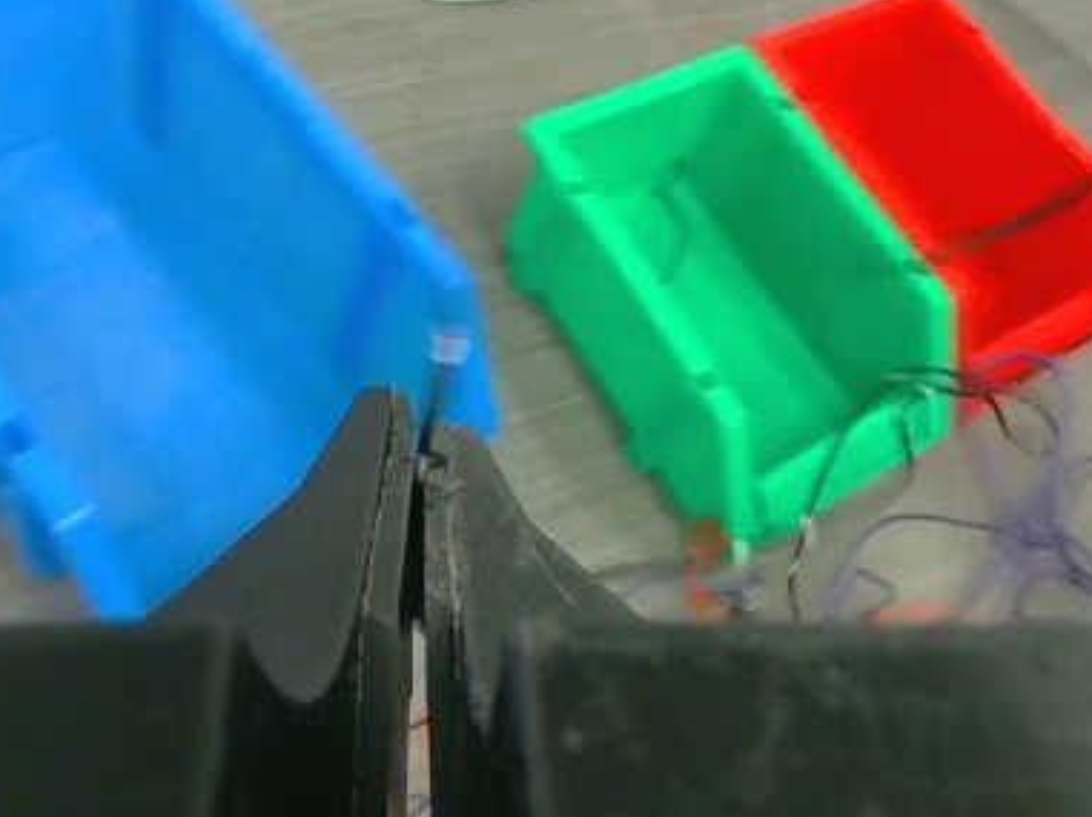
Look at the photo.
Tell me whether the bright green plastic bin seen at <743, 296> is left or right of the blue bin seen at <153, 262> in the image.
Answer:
right
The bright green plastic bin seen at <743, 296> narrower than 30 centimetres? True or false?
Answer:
True
